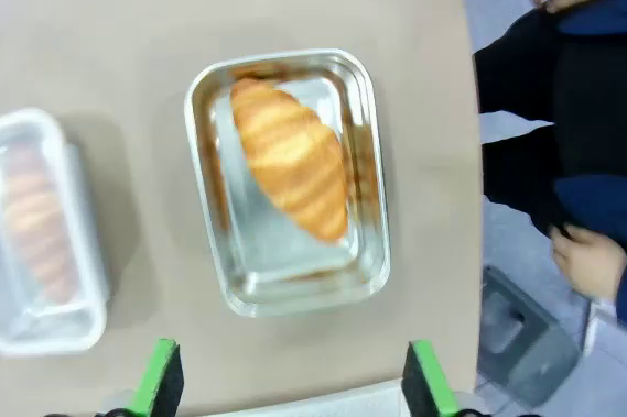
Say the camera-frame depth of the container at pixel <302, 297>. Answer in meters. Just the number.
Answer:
0.306
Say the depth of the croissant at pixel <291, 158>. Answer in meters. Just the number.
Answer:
0.272
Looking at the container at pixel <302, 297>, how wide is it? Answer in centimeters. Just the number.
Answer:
13.0
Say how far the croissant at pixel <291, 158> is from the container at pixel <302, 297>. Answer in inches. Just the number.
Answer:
4.2
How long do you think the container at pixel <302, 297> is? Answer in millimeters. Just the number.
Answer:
187
